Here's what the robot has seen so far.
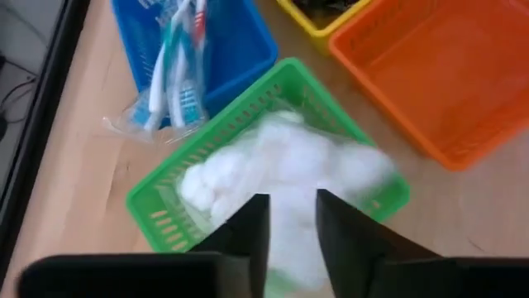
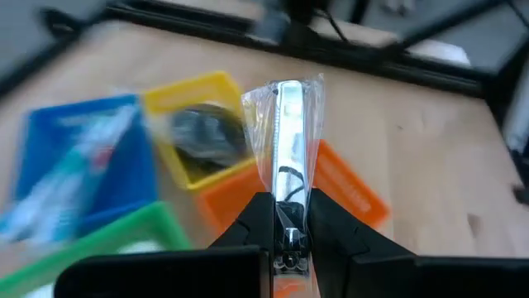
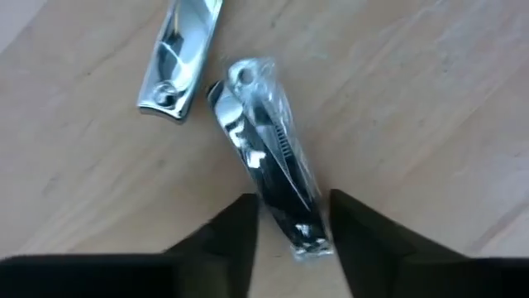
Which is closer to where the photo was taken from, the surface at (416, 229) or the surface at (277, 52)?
the surface at (277, 52)
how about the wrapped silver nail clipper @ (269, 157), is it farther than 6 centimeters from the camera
yes
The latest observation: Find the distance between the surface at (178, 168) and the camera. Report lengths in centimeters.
about 10.0 centimeters
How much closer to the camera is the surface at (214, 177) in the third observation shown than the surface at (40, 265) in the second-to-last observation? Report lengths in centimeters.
10.0 centimeters
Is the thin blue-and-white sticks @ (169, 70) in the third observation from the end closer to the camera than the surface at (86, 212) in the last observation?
no
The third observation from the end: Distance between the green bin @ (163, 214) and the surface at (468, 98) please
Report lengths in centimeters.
about 24.4 centimeters
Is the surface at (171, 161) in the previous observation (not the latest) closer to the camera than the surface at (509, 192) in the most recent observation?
no
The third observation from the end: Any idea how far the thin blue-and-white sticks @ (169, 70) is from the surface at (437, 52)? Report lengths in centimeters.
about 20.9 centimeters
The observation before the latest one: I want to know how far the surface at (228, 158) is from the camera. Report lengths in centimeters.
about 27.2 centimeters
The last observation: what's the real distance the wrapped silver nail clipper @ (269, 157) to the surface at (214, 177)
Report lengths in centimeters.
about 2.4 centimeters
